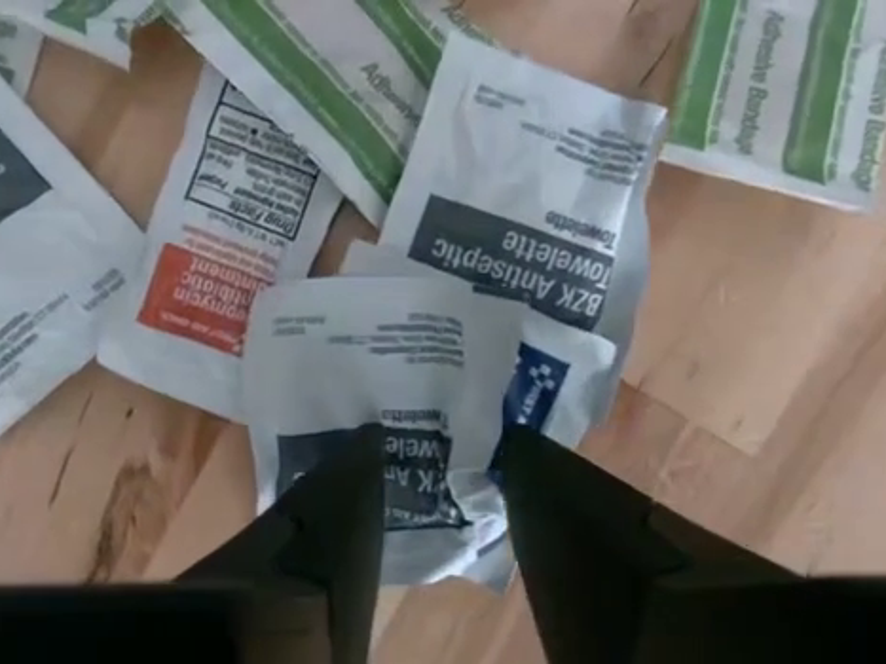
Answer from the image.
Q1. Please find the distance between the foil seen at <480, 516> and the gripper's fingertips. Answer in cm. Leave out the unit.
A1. 1.4

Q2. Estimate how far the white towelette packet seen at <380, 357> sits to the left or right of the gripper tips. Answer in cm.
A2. left 1.2

